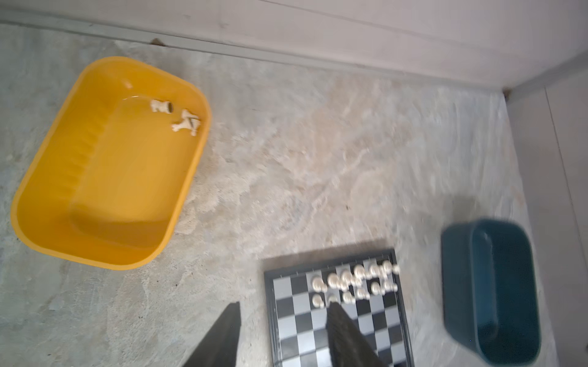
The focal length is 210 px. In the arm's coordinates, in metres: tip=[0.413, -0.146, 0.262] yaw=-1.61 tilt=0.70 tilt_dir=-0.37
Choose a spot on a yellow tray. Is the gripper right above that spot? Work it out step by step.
Yellow tray: at (63, 158)
Going straight down, the gripper lands at: (240, 259)
Gap right in the image: about -0.231 m
Gap up in the image: about 0.128 m
Image right, in the arm's axes = (cos(yaw), sin(yaw)) = (cos(-1.61), sin(-1.61)) = (-0.039, -0.999)
Image up, in the arm's axes = (-sin(yaw), cos(yaw)) = (0.999, -0.039)
Move = gap right * image right + gap up * image up = -0.231 * (-0.039, -0.999) + 0.128 * (0.999, -0.039) = (0.137, 0.226) m
New position = tip + move = (0.413, -0.146) + (0.137, 0.226) = (0.550, 0.080) m
Length of the move = sqrt(0.137^2 + 0.226^2) = 0.264 m
Lined up (within 0.02 m)? 0.264 >= 0.02, so no
